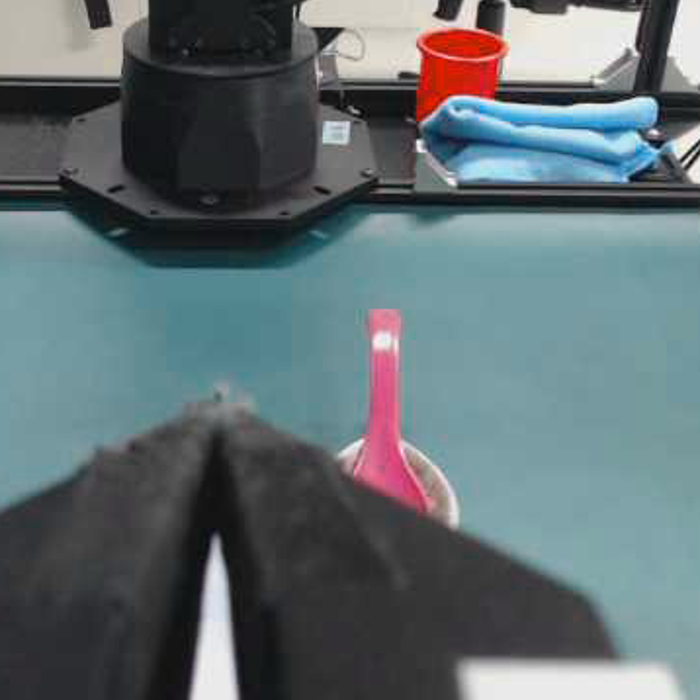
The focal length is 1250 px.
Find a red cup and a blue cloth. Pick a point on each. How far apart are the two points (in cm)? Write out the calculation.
Red cup: at (458, 67), depth ≈ 87.8 cm
Blue cloth: at (542, 135), depth ≈ 84.3 cm
Gap in the image plane ≈ 7.5 cm
Depth gap = 87.8 − 84.3 = 3.5 cm
Distance = √(gap in the image plane² + depth gap²) = √(7.5² + 3.5²) = 8.3 cm
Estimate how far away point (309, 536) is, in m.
0.08
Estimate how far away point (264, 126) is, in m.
0.76
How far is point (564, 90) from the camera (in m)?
0.95
